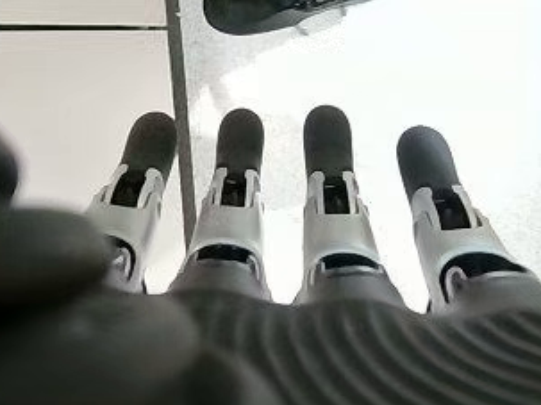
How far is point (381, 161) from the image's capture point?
1.879 feet

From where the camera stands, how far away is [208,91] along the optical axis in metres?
0.583

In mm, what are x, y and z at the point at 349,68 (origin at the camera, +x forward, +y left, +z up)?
(550, -82, 141)

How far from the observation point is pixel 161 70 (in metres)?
0.465

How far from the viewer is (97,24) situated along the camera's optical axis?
36.6cm

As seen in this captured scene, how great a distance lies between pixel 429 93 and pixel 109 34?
1.063 feet

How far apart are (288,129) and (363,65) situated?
104 mm

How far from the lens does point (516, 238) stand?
568 mm

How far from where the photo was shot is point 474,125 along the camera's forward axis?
54.4 cm

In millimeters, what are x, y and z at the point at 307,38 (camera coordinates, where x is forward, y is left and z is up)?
(548, -39, 173)

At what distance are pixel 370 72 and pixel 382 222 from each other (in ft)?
0.533

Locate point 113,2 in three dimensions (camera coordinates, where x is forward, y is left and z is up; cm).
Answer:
(38.5, 11.9, 15.2)

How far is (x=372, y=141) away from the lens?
568 mm

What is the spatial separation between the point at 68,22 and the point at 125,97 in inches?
3.43

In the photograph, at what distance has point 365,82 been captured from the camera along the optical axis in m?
0.551

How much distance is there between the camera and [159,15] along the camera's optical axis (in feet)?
1.519
